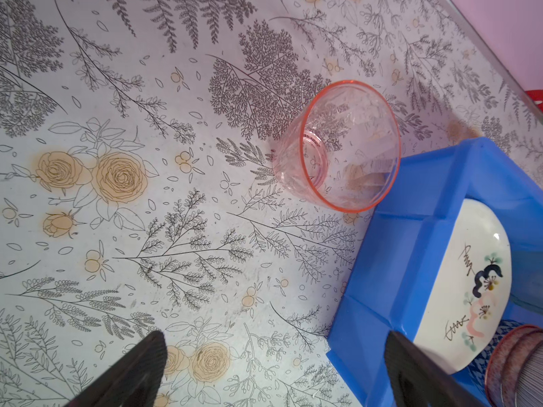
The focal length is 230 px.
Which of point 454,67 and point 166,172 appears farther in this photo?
point 454,67

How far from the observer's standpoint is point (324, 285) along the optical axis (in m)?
0.26

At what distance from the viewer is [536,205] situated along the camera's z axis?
0.744 ft

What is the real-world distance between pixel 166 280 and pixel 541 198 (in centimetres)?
37.4

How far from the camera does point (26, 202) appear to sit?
17.8 centimetres

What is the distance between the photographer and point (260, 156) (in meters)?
0.23

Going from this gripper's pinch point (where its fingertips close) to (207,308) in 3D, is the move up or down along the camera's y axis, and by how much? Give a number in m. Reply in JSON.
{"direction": "down", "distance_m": 0.042}

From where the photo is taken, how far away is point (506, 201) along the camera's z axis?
24.3cm

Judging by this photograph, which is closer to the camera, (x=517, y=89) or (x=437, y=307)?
(x=437, y=307)

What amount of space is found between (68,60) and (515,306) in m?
0.64

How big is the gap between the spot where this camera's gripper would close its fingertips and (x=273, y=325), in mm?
167

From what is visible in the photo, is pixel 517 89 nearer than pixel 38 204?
No

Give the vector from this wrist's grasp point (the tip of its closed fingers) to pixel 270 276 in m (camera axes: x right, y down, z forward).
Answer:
(-0.003, 0.018, 0.148)

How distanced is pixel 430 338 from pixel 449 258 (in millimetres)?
94

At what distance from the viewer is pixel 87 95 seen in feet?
0.62

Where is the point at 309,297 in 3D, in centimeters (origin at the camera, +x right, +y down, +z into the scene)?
(4.3, 10.2, 25.5)

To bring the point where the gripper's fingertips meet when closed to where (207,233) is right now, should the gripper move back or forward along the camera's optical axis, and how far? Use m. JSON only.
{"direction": "forward", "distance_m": 0.127}

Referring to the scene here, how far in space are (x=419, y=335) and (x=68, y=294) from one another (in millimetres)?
359

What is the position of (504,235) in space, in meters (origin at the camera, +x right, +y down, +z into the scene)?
(0.291, 0.038, 0.275)

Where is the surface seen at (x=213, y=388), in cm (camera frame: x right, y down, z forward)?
(-5.9, 17.6, 22.6)

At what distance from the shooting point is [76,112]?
7.31 inches

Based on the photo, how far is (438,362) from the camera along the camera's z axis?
0.27m

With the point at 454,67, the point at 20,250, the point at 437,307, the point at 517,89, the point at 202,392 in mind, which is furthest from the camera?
the point at 517,89

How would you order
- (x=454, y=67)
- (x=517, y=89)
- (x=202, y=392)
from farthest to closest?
1. (x=517, y=89)
2. (x=454, y=67)
3. (x=202, y=392)

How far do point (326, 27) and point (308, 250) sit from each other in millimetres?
225

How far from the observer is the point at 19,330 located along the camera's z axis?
7.02 inches

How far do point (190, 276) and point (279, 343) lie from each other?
121 millimetres
